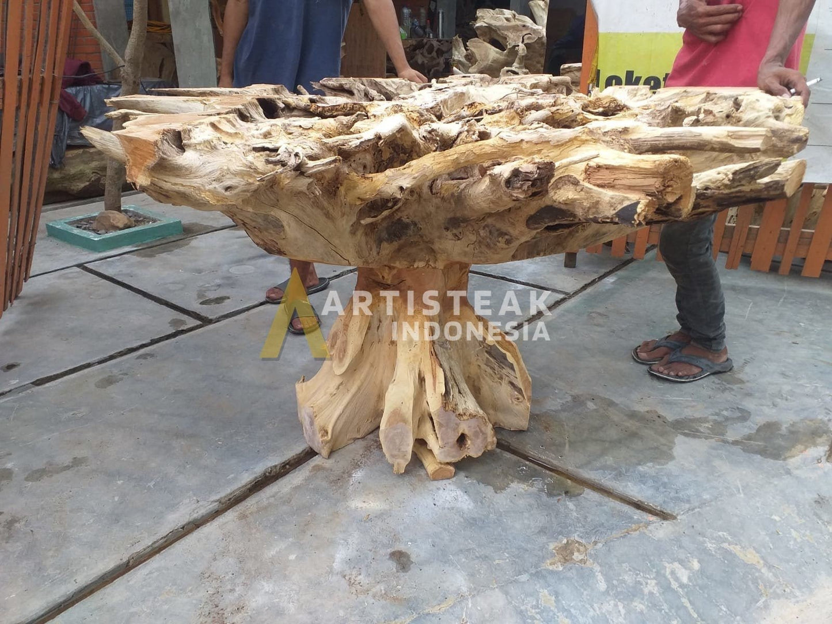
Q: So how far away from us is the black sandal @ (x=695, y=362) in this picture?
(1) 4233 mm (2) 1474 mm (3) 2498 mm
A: (3)
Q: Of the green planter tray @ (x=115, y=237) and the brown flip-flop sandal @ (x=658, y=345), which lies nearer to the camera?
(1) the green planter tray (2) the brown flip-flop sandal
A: (2)
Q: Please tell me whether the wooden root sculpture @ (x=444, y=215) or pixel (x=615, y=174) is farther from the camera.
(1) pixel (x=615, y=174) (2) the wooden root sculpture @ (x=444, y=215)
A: (2)
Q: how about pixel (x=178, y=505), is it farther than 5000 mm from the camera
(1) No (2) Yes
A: (1)
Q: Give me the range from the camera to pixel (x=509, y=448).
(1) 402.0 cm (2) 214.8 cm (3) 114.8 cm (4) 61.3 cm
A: (2)
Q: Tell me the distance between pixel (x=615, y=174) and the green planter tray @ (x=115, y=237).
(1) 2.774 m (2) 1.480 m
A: (1)
